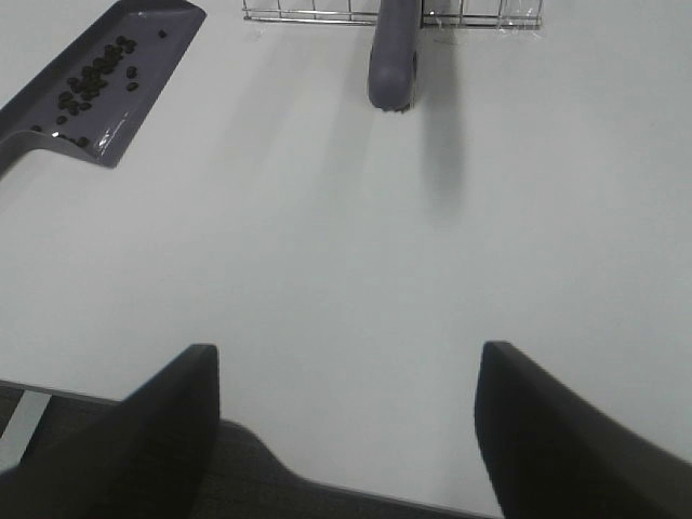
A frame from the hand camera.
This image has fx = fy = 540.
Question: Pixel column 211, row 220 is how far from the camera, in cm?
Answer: 42.3 cm

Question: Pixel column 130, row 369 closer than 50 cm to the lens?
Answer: yes

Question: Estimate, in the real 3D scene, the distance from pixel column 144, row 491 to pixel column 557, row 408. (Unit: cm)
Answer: 6.4 cm

